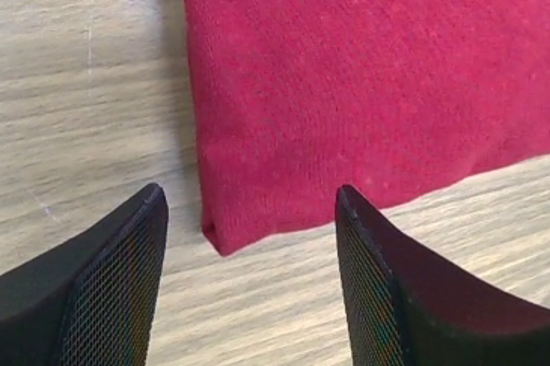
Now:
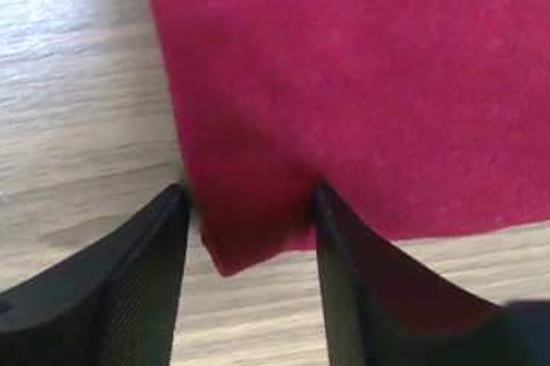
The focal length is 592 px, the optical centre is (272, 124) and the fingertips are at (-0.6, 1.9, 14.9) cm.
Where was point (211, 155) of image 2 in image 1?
[215, 155]
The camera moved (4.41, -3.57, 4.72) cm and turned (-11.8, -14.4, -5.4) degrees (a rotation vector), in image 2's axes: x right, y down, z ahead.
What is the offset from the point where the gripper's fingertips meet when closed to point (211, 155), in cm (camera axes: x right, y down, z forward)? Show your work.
Same point in image 1: (215, 155)
Lens distortion: small
With the camera's turn undone = (215, 155) rotated by (11.8, 14.4, 5.4) degrees = (368, 33)
Shift in x = 368 − 211 = 157 px
Pixels from centre = 368 − 272 = 96 px
Depth = (focal length × move right − pixels from centre × move ahead) ÷ shift = (592 × 4.41 − 96 × 4.72) ÷ 157 = (2610.72 − 453.12) ÷ 157 = 2157.6 ÷ 157 = 13.7 cm
Right of the camera = (x − centre x) × depth ÷ focal length = (211 − 272) × 13.7 ÷ 592 = -1.4 cm
Down from the camera = (y − centre y) × depth ÷ focal length = (155 − 124) × 13.7 ÷ 592 = 0.7 cm
Offset = (right, down, depth) − fingertips = (-1.4, 0.7, 13.7) − (-0.6, 1.9, 14.9) = (-0.8, -1.2, -1.2) cm
Between the fingers? maybe
